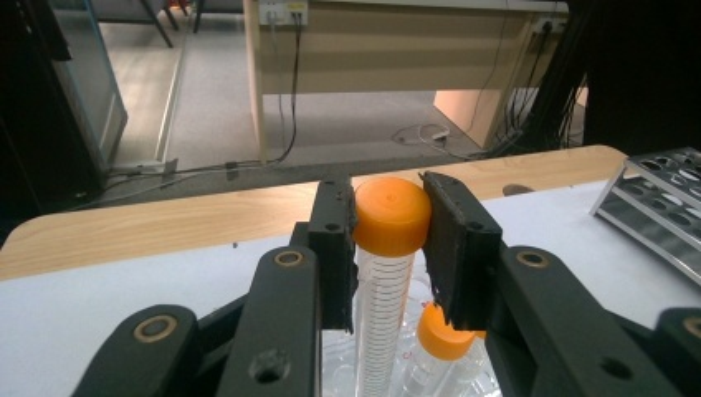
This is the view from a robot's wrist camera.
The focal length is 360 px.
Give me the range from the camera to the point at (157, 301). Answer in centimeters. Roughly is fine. 27
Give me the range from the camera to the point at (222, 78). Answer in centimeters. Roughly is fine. 238
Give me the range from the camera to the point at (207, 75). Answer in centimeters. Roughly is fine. 241
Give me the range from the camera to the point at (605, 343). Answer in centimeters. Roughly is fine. 5
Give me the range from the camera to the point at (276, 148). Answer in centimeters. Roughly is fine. 174
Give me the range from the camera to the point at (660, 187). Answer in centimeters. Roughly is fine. 36
